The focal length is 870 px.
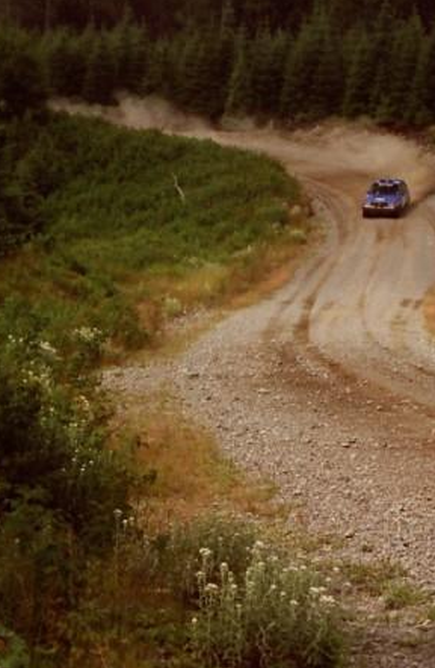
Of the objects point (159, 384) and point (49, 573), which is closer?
point (49, 573)

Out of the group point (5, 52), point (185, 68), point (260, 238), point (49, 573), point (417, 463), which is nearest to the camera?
point (49, 573)

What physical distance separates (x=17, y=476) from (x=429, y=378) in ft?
31.2

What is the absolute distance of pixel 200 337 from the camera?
2088cm

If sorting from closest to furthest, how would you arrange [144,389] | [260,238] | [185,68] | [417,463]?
1. [417,463]
2. [144,389]
3. [260,238]
4. [185,68]

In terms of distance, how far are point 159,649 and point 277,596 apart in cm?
88

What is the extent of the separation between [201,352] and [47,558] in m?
12.7

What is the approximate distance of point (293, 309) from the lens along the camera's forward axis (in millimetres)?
24281

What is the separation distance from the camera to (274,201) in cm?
3886

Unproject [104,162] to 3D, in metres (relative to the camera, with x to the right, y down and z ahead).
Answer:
(-6.40, -9.76, 48.92)

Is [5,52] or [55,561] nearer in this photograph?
[55,561]

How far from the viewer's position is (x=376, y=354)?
18215 mm

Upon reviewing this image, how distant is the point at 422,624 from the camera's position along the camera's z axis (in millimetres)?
7102

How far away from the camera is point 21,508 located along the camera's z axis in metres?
7.19

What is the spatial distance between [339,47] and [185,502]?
192 ft

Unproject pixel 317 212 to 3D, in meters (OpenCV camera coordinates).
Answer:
(4.73, -5.73, 40.37)

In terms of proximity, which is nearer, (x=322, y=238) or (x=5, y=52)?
(x=322, y=238)

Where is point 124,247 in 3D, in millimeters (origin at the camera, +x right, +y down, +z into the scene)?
(-3608, -3406, 33791)

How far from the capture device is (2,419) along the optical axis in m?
8.96

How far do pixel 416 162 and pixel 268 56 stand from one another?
64.6 feet

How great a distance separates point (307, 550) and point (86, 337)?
10.0m

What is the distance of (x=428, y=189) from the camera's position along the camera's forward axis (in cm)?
4420

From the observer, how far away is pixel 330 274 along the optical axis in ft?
96.4
